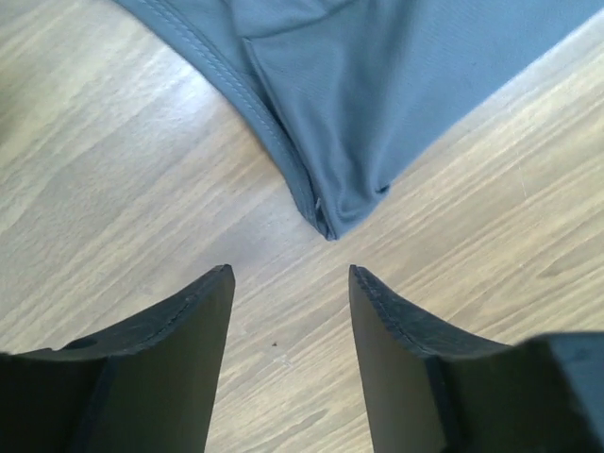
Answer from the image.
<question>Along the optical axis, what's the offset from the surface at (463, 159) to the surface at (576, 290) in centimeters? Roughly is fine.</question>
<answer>About 5 centimetres.</answer>
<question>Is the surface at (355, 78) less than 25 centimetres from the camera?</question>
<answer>Yes.</answer>
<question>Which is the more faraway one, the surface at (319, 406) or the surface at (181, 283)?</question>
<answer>The surface at (319, 406).</answer>
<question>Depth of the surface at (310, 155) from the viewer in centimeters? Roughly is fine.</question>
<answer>About 18 centimetres.</answer>
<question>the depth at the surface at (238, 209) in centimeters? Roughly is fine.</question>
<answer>About 19 centimetres.</answer>
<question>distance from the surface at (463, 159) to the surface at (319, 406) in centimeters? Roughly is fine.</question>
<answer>About 20 centimetres.</answer>
